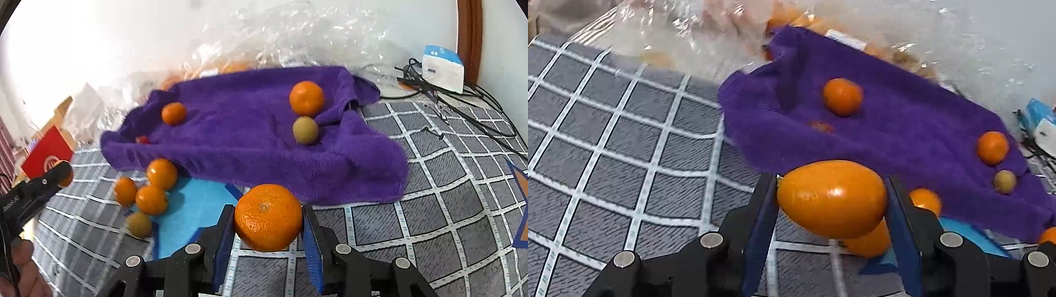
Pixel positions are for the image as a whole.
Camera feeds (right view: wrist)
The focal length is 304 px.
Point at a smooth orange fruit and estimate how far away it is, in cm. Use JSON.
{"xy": [833, 197], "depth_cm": 10.0}
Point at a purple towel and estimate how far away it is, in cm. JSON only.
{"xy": [885, 138], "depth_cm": 30.5}
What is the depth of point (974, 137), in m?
0.395
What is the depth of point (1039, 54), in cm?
57.3
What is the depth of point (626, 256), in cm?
6.2
